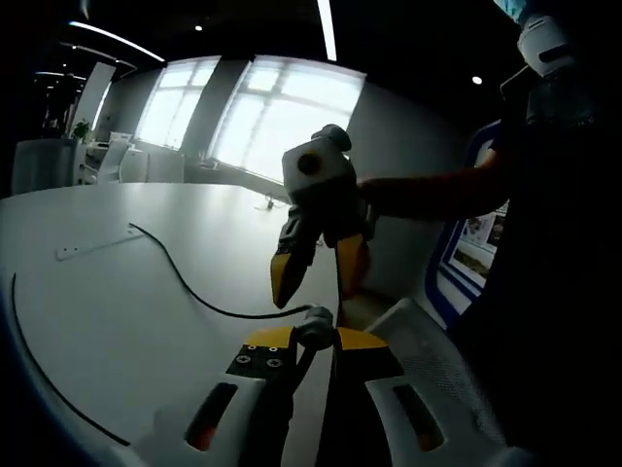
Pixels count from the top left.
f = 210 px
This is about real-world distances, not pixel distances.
Please compute the straight-line distance between the spot at pixel x=362, y=294 and the spot at pixel x=285, y=332.
Answer: Around 2.51 meters.
Hey, which is nearer the camera, the spot at pixel x=285, y=332 or the spot at pixel x=362, y=294?
Answer: The spot at pixel x=285, y=332.
The gland at pixel x=313, y=324 is how far from the camera?
Answer: Around 0.11 meters.
Find the depth of the spot at pixel x=168, y=107.
Answer: Around 2.80 meters.
